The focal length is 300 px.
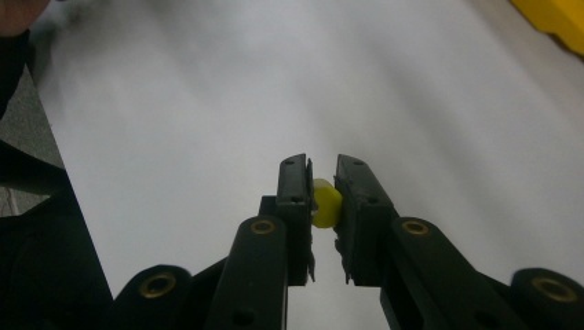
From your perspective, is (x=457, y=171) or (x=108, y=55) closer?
(x=457, y=171)

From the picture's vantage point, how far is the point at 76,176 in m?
0.241

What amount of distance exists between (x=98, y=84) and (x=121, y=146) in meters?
0.063

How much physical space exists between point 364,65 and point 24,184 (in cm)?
47.6

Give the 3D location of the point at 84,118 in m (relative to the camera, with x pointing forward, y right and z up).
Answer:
(0.250, -0.174, 0.039)

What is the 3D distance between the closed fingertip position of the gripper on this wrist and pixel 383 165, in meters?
0.117

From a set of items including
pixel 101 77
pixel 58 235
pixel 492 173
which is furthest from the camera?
pixel 58 235

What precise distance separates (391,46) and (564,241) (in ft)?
0.578

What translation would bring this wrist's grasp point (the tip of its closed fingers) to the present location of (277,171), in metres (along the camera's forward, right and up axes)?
(0.110, -0.019, 0.002)

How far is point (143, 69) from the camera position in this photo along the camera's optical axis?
0.830ft

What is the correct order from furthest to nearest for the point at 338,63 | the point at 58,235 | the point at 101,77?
1. the point at 58,235
2. the point at 101,77
3. the point at 338,63

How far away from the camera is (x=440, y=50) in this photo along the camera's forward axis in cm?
22.5

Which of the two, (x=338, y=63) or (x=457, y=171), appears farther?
(x=338, y=63)

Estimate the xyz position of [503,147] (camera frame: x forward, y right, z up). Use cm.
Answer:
(20.7, 14.7, 1.2)

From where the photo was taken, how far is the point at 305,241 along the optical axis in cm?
7.9

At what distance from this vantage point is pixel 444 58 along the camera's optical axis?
0.224 meters

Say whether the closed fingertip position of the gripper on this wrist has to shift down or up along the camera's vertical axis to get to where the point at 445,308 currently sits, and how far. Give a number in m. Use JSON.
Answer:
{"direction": "down", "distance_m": 0.017}

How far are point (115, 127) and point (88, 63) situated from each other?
0.068m

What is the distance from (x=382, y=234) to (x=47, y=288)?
1.056 ft

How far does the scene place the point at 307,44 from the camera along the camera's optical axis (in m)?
0.239

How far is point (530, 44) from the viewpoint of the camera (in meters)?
0.218

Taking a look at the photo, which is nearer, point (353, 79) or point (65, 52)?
point (353, 79)

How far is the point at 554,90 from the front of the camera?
210 mm

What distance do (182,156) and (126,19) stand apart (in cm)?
14.1

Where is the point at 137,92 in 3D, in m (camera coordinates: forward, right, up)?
(0.249, -0.129, 0.060)

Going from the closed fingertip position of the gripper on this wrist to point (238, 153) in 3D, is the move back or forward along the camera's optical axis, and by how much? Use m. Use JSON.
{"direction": "forward", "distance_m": 0.117}

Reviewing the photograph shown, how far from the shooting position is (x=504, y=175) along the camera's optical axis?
203 mm
